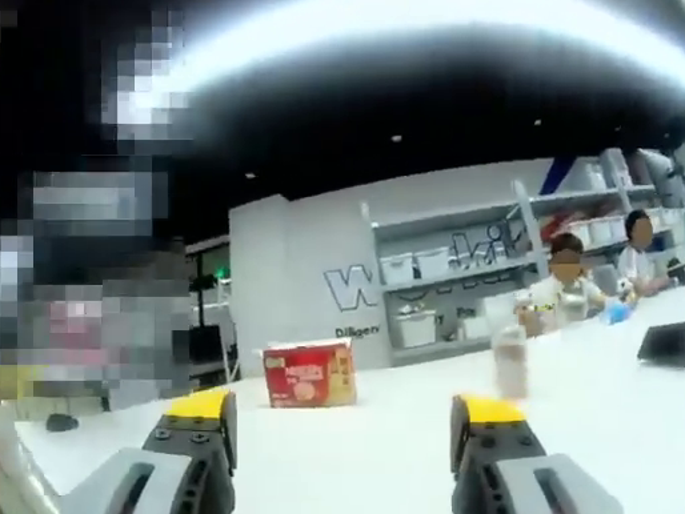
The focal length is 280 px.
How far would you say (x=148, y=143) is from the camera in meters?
1.930

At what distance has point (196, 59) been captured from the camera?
49.43 inches

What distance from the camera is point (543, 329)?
109.9 cm

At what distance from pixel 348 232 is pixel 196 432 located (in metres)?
3.054

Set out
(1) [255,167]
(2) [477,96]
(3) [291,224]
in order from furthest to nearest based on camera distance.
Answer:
(3) [291,224] > (1) [255,167] > (2) [477,96]

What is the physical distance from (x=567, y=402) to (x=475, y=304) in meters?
2.526

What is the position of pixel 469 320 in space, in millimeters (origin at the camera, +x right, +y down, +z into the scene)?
(1063, 525, 2152)

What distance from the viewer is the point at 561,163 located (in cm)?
273.5

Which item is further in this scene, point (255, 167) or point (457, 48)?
point (255, 167)

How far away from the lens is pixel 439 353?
2.365 meters

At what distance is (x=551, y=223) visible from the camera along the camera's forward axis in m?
2.564

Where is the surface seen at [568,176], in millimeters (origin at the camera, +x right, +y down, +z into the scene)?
(2913, -1073, 2680)

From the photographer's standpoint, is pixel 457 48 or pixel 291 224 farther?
pixel 291 224

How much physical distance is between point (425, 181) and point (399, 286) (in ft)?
4.692

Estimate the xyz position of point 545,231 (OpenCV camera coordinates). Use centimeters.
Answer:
(227.2, -30.9, 256.4)

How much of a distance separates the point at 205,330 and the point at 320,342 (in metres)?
2.881

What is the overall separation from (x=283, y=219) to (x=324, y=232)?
49.4 cm

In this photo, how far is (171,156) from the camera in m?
2.191

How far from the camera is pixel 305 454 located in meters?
0.373

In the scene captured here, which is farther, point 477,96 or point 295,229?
point 295,229

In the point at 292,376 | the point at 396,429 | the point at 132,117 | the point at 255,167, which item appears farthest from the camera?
the point at 255,167

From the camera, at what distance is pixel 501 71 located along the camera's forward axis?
1.712 metres

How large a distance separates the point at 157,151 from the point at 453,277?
9.373 ft
